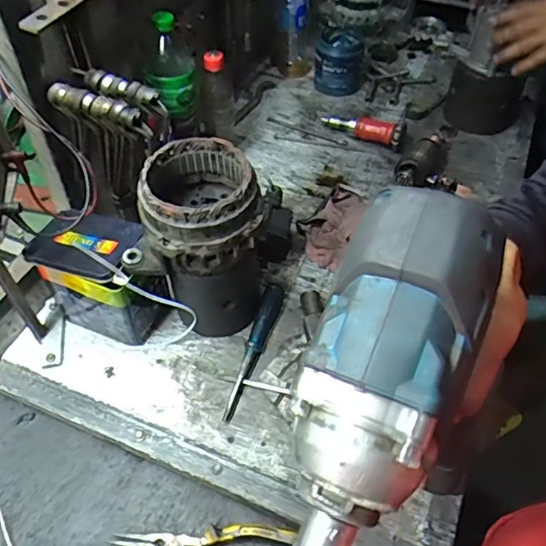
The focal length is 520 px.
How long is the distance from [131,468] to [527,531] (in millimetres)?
436

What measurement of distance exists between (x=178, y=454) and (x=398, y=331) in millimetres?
484

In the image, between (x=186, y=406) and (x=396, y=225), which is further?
(x=186, y=406)

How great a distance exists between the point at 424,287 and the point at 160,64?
657 millimetres

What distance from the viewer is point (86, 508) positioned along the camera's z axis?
0.595 meters

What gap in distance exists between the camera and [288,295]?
2.476 feet

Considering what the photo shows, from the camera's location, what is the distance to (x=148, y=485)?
1.992 ft

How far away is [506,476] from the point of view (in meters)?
1.546

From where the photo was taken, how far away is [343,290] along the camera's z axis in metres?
0.210

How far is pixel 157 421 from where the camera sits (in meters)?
0.629

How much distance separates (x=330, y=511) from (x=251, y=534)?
410 millimetres

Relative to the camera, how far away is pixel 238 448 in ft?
1.987

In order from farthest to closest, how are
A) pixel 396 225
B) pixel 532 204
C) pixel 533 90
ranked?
pixel 533 90 > pixel 532 204 > pixel 396 225

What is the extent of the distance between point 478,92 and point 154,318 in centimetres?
69.8

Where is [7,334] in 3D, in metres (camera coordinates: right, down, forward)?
(-0.347, 0.080, 0.682)

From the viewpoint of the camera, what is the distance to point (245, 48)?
97.4 cm

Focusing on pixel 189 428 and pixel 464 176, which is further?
pixel 464 176

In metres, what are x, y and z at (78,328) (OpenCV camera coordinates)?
(-0.262, 0.075, 0.705)

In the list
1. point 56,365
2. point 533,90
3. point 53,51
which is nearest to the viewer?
point 53,51

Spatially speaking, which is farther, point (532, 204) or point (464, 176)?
point (464, 176)

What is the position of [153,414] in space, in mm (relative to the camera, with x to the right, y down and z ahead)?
(-145, 172, 634)

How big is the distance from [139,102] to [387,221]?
0.492m

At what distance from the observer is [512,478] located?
1.546 m
